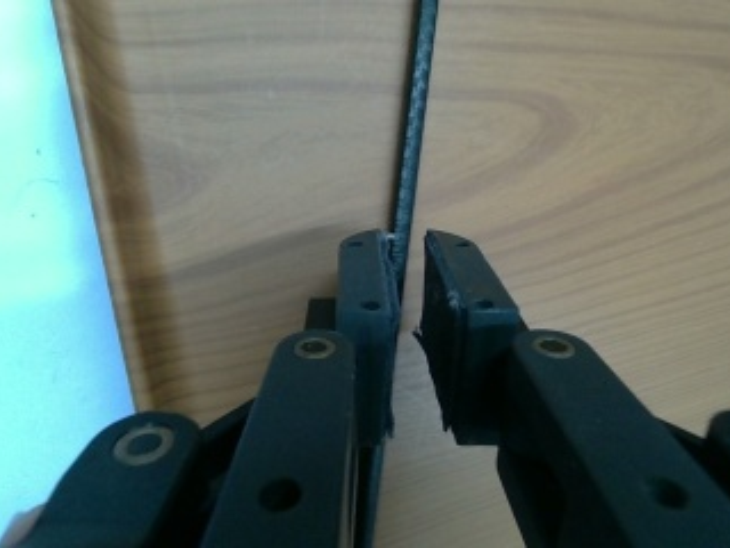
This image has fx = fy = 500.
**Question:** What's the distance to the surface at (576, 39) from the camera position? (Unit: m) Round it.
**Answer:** 0.13 metres.

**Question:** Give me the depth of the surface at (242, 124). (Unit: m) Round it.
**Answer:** 0.10 metres.

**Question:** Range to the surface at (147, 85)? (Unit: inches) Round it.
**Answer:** 4 inches.

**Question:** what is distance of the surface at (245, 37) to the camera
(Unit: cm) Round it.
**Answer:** 11 centimetres.

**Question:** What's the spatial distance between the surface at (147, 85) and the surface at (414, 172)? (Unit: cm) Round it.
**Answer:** 6 centimetres.

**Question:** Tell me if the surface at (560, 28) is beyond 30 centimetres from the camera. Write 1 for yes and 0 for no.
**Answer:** 0

